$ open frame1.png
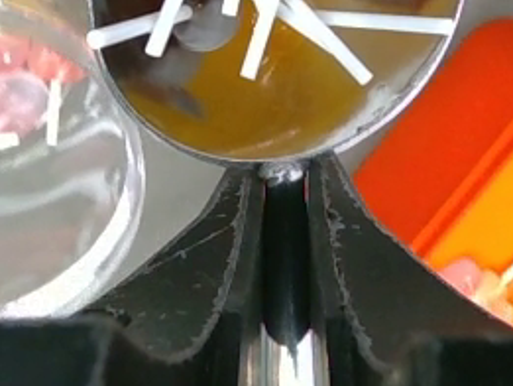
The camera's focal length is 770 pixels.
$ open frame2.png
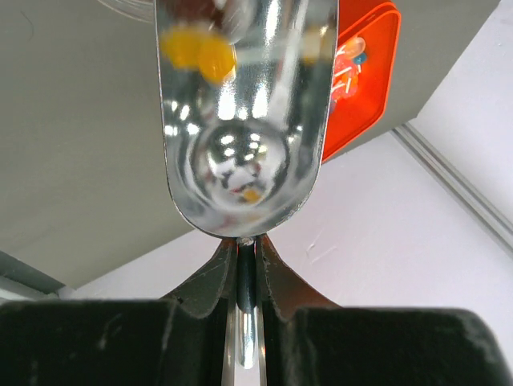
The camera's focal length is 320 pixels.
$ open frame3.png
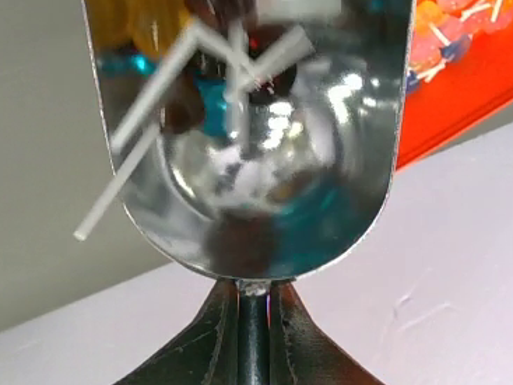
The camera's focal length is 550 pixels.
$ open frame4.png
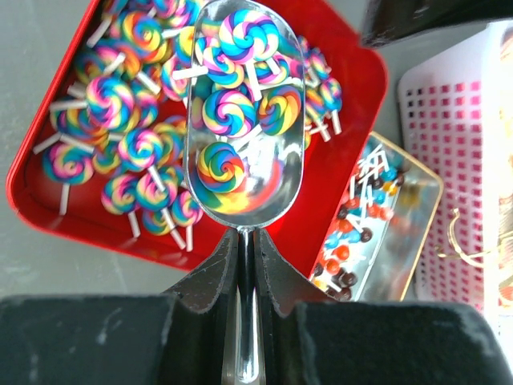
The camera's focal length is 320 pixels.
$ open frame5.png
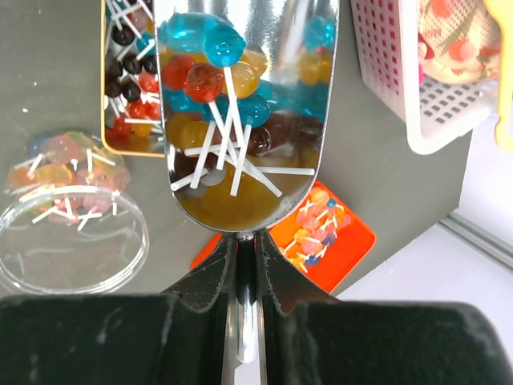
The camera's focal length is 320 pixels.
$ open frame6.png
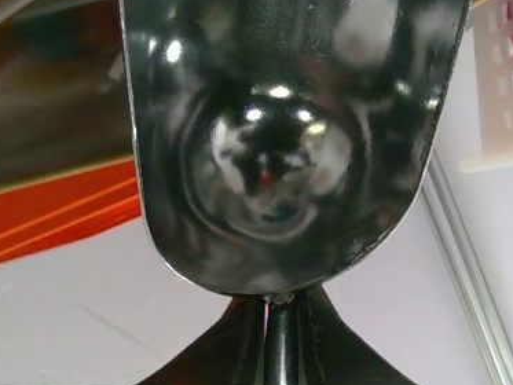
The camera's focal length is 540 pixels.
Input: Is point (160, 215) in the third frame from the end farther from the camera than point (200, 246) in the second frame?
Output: No
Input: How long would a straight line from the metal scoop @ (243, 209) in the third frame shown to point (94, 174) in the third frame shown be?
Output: Approx. 247mm
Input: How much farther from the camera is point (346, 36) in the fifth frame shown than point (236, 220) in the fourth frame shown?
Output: 179mm
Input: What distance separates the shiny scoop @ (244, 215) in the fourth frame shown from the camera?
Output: Approx. 135mm
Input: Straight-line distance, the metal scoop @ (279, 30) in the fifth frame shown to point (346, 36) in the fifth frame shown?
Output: Approx. 239mm
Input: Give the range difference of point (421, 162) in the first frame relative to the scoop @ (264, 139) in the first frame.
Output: Approx. 173mm
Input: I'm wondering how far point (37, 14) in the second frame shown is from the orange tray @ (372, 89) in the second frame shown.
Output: Approx. 332mm
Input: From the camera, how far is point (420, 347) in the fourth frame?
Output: Approx. 30mm
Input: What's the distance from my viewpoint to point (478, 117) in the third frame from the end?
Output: Approx. 231mm
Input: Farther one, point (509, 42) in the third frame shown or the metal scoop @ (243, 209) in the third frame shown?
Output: Point (509, 42) in the third frame shown
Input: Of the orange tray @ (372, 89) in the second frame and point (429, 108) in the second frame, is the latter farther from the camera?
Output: Yes
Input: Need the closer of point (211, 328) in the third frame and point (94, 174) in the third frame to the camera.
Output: Point (211, 328) in the third frame
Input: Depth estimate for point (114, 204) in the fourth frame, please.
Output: Approx. 196mm
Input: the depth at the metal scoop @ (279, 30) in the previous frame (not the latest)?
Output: Approx. 111mm
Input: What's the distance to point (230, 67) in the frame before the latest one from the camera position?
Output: Approx. 112mm
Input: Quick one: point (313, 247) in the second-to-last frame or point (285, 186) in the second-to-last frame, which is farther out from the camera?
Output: Point (313, 247) in the second-to-last frame
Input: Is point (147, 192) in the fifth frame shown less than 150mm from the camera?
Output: No
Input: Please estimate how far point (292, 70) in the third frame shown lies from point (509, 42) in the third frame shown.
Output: Approx. 332mm
